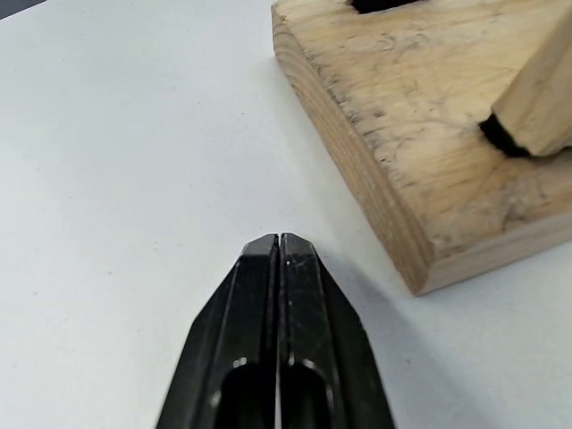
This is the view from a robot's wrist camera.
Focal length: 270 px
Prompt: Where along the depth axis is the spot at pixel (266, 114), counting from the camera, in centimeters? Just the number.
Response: 13.8

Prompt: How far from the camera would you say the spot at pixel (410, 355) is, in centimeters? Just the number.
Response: 8.0

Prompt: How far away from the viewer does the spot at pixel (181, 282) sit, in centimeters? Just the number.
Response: 9.7

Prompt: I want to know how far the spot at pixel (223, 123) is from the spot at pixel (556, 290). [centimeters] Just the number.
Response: 14.7

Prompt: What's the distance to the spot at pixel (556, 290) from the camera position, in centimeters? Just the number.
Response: 8.5

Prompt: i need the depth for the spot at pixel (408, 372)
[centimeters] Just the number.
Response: 7.8

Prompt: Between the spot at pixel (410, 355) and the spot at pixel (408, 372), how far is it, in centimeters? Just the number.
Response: 0.5

